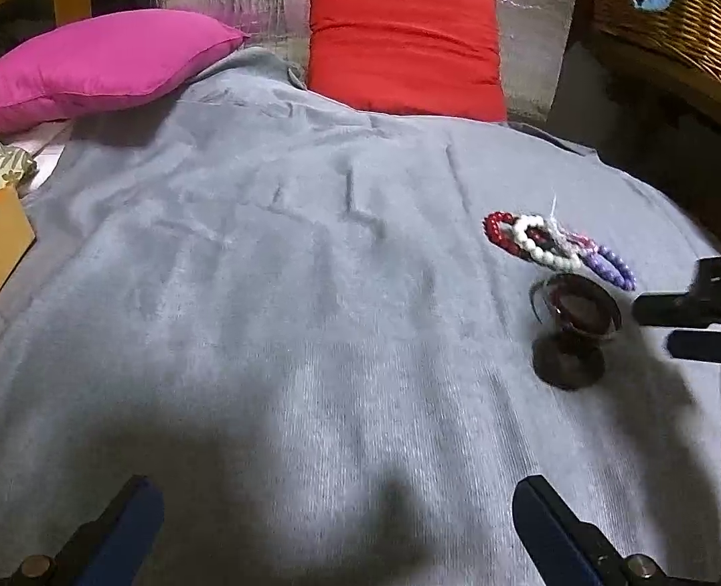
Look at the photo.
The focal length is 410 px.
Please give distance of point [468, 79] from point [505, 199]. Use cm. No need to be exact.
48 centimetres
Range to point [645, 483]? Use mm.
165 millimetres
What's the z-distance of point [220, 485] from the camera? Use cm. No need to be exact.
16 centimetres
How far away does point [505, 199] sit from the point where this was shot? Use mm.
394 millimetres
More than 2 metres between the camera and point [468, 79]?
nope
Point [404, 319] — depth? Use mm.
244 millimetres
